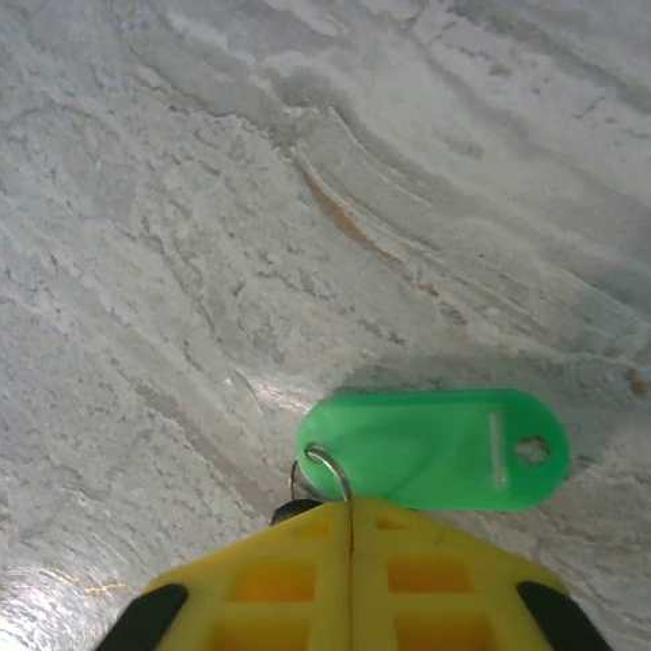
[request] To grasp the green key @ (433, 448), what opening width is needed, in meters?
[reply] 0.022 m
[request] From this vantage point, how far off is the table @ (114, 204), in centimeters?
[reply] 10.7 cm
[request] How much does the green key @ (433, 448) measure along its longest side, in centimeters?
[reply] 4.9 cm
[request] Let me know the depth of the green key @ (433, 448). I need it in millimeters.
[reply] 94 mm
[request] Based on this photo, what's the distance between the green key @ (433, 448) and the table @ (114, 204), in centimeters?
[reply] 7.9 cm
